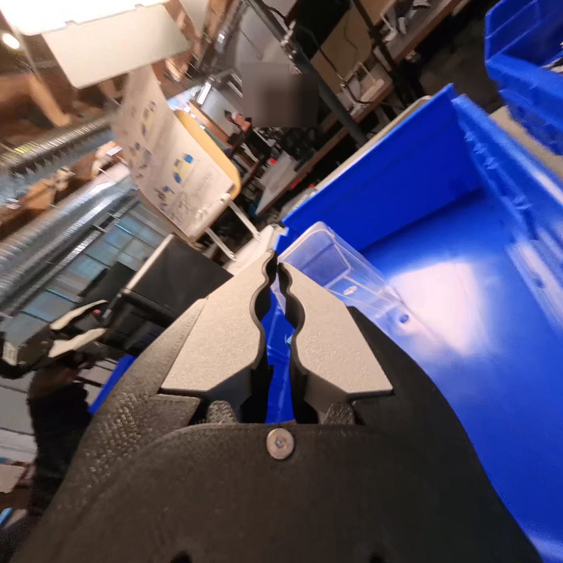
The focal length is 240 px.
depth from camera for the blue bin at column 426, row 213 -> 10.8 inches.
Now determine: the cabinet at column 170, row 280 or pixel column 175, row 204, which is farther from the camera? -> Pixel column 175, row 204.
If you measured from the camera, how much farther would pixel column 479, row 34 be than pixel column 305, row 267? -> 78.8 inches.
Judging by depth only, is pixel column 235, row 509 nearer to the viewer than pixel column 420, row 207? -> Yes.
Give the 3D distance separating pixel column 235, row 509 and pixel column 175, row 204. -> 30.9 inches.
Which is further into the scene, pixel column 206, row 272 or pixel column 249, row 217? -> Pixel column 249, row 217.
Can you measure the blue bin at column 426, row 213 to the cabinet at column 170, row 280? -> 15.9 inches.
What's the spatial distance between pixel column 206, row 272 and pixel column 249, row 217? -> 179.8 inches.
